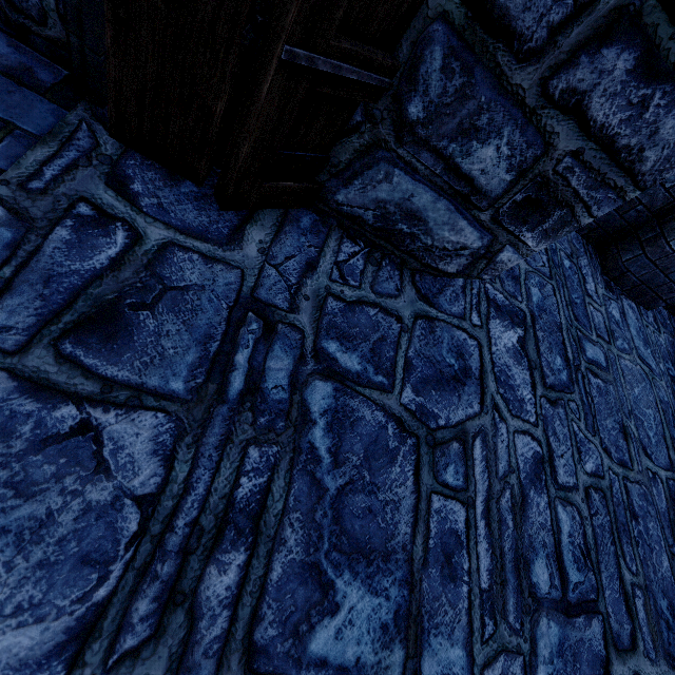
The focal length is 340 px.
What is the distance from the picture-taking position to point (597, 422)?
8.04ft

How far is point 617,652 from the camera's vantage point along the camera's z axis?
1705 mm

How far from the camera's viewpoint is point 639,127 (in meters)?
1.15

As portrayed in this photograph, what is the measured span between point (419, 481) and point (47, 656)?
4.03ft

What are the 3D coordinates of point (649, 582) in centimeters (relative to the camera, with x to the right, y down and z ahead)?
(190, 150, 206)

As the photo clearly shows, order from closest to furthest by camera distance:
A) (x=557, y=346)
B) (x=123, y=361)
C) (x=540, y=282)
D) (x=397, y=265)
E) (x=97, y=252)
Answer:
(x=123, y=361)
(x=97, y=252)
(x=397, y=265)
(x=557, y=346)
(x=540, y=282)

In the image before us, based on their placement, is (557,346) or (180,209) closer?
(180,209)

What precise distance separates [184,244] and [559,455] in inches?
92.5

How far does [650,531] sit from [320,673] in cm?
253

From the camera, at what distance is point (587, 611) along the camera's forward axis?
170 cm

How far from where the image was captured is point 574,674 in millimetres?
1514

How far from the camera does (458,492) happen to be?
1548 mm

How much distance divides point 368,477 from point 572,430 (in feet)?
5.53

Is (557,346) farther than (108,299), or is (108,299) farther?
(557,346)

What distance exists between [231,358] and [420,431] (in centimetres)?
91

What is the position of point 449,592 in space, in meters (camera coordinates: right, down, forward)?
(0.45, 1.01, 1.34)

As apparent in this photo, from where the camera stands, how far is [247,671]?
0.93 m

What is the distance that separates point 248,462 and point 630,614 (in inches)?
91.8

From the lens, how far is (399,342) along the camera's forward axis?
1.70m

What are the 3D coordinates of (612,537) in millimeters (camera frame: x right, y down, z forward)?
(1657, 1205, 2035)

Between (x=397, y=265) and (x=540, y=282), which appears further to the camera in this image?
(x=540, y=282)

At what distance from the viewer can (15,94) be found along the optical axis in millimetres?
1175

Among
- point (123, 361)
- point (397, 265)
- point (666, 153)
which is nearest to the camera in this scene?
point (123, 361)
